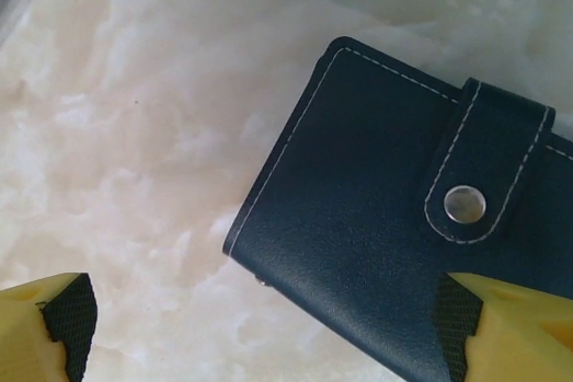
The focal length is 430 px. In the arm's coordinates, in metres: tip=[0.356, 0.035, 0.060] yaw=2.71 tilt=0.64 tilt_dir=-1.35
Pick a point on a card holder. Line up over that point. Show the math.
Card holder: pixel (405, 227)
Spot straight below the gripper: (312, 259)
Error right in the picture ≈ 0.026 m
Error up in the picture ≈ 0.011 m
Picture right, in the arm's axes = (cos(yaw), sin(yaw)) = (cos(2.71), sin(2.71)) = (-0.908, 0.418)
Picture up, in the arm's axes = (-sin(yaw), cos(yaw)) = (-0.418, -0.908)
Move = error right × picture right + error up × picture up = 0.026 × (-0.908, 0.418) + 0.011 × (-0.418, -0.908) = (-0.028, 0.001) m
Target = tip + move = (0.356, 0.035) + (-0.028, 0.001) = (0.328, 0.036) m
Length of the move = √((-0.028)² + 0.001²) = 0.028 m
Lined up already (within 0.02 m)? 0.028 ≥ 0.02, so no
